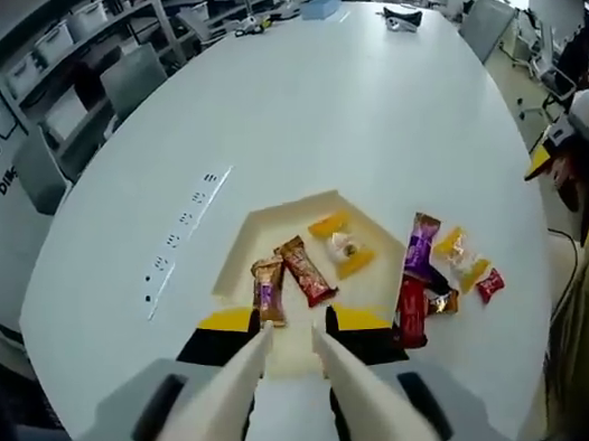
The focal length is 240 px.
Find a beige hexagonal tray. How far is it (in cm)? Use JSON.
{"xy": [370, 288], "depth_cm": 23.8}
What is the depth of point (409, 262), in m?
0.235
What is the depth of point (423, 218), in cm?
26.1
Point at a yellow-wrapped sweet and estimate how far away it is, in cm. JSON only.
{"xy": [349, 256], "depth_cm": 25.0}
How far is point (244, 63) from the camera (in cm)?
66.9
